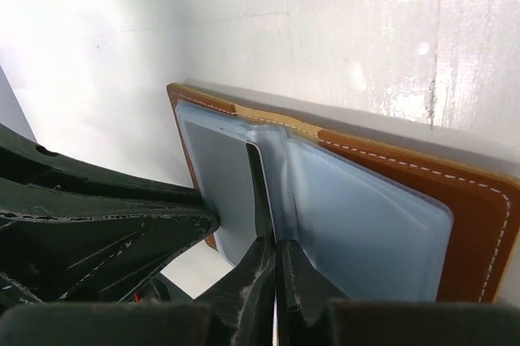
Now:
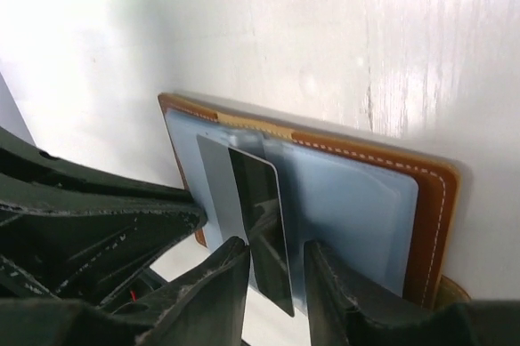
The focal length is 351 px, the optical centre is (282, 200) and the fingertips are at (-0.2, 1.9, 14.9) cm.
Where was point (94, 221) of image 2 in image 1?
[97, 226]
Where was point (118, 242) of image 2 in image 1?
[123, 249]
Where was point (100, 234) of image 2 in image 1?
[103, 240]
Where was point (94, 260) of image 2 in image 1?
[97, 269]
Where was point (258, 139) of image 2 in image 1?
[280, 135]
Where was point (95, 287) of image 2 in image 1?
[97, 298]
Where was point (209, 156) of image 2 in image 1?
[223, 154]
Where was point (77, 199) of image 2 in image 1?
[78, 203]
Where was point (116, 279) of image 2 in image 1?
[120, 289]
